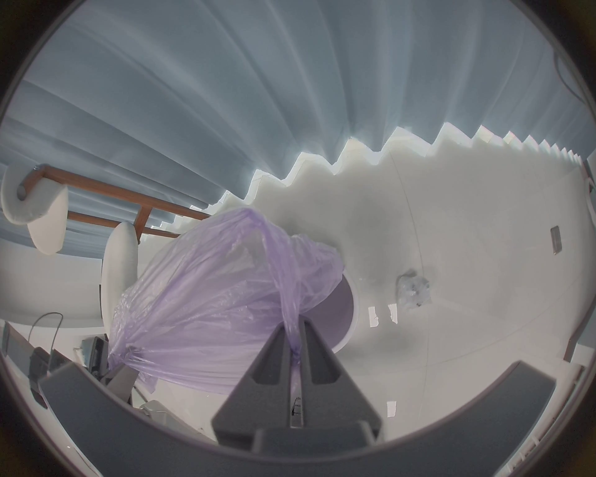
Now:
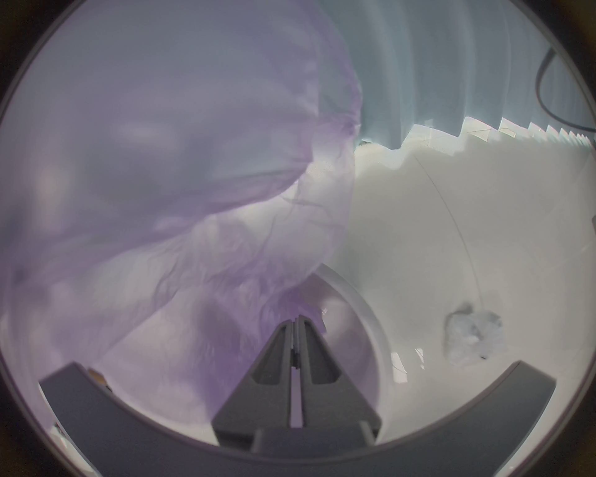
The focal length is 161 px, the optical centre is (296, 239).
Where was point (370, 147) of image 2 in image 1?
[357, 143]
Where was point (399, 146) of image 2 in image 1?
[379, 149]
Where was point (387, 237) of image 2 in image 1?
[362, 221]
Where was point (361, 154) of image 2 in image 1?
[350, 148]
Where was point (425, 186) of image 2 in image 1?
[394, 184]
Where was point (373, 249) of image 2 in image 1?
[352, 229]
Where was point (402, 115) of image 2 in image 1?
[386, 129]
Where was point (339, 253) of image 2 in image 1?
[328, 230]
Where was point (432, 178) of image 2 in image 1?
[401, 177]
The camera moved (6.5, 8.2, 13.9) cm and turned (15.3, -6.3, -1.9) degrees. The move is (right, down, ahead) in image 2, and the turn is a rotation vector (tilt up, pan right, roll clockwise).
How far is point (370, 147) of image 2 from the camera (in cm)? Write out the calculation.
Same point in image 1: (357, 143)
Lens distortion: too large to triangulate
Depth ≈ 43.1 cm
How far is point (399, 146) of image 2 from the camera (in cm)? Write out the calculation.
Same point in image 1: (379, 149)
Lens distortion: too large to triangulate
Depth ≈ 34.3 cm
